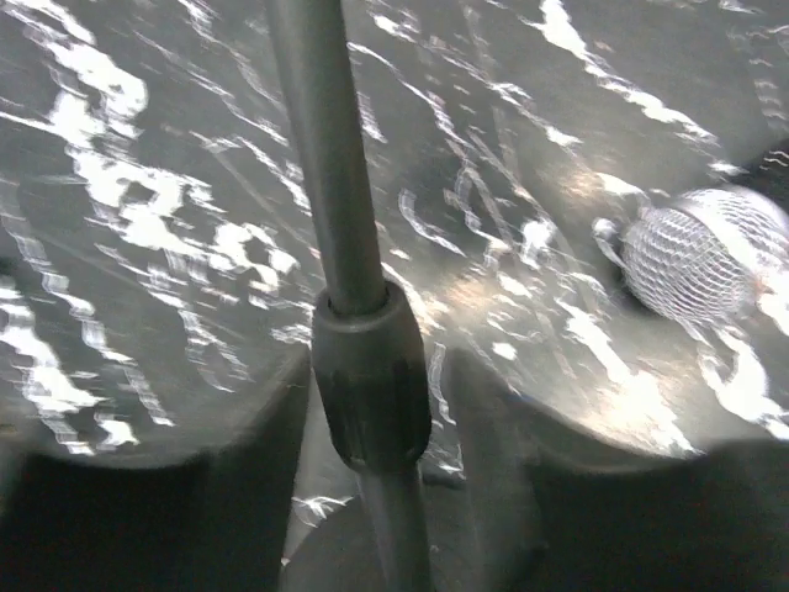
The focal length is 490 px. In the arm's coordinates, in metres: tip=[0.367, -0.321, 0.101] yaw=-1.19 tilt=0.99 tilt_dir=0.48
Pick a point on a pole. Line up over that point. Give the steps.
Pole: at (323, 148)
Where the gripper would land: (379, 358)
Gap right in the image ≈ 0.003 m
Gap up in the image ≈ 0.035 m
Image right, in the arm's axes = (cos(yaw), sin(yaw)) = (cos(-1.19), sin(-1.19)) = (0.372, -0.928)
Image up, in the arm's axes = (-sin(yaw), cos(yaw)) = (0.928, 0.372)
Move = gap right × image right + gap up × image up = 0.003 × (0.372, -0.928) + 0.035 × (0.928, 0.372) = (0.034, 0.010) m
Goal = tip + move = (0.367, -0.321) + (0.034, 0.010) = (0.401, -0.311) m
Distance to move = √(0.034² + 0.010²) = 0.035 m
Lined up to begin with (within 0.02 m)? 0.035 ≥ 0.02, so no
